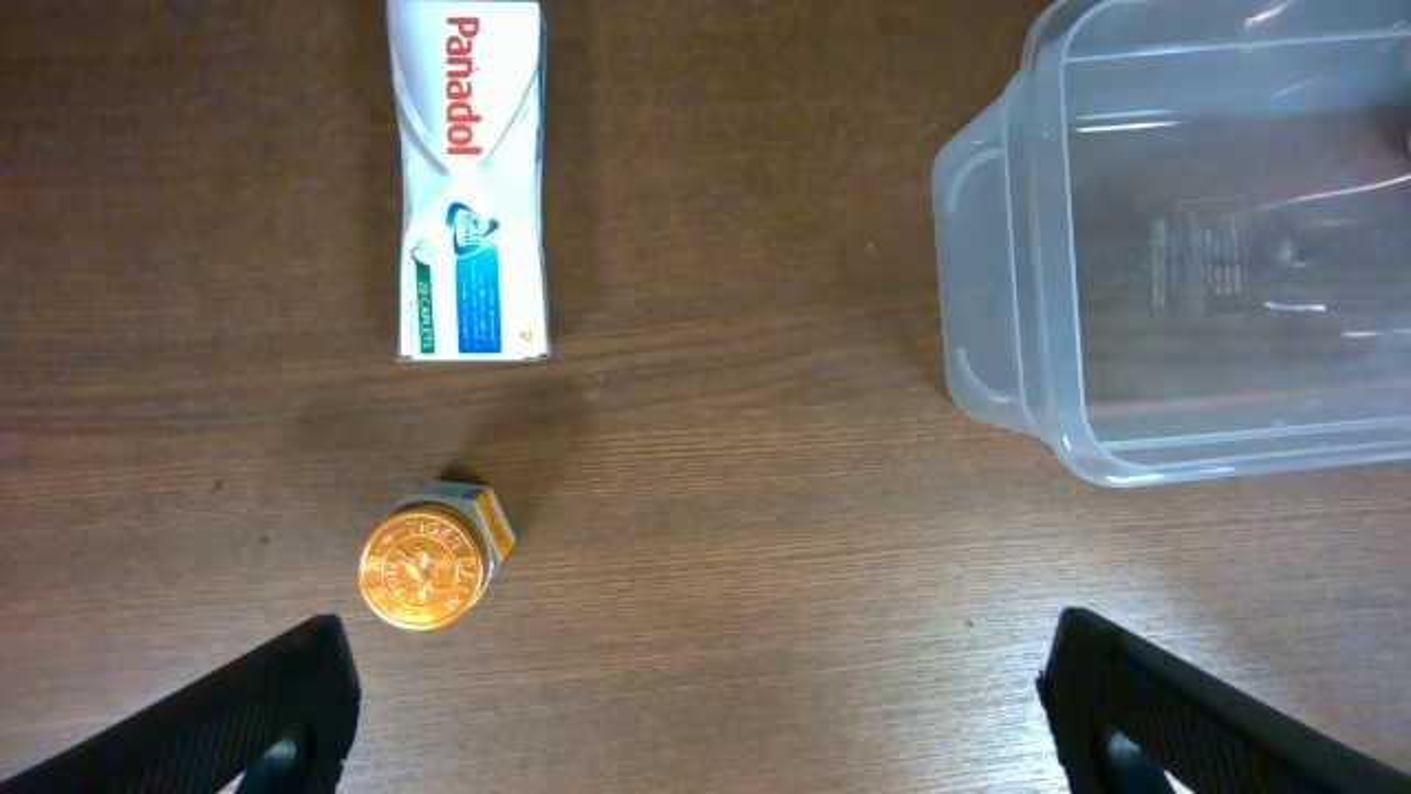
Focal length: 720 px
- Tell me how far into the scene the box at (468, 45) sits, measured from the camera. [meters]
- 0.236 meters.
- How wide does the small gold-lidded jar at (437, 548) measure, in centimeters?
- 3.7 centimeters.
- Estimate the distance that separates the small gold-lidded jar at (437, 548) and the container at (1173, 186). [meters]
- 0.314 meters.
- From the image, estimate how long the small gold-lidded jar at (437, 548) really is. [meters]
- 0.055 meters.
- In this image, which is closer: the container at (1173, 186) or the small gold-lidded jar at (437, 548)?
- The small gold-lidded jar.
